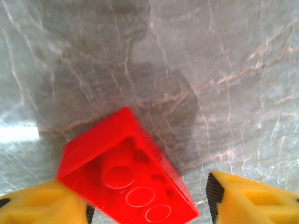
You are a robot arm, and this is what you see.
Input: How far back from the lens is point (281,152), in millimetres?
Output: About 120 millimetres.
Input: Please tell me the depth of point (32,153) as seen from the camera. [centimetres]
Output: Its depth is about 8.2 centimetres.
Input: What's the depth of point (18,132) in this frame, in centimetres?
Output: Point (18,132) sits about 7.6 centimetres away.
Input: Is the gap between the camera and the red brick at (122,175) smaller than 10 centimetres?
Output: Yes.
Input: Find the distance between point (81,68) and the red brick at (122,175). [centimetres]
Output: Roughly 4.3 centimetres.
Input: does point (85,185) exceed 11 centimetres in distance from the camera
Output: No.
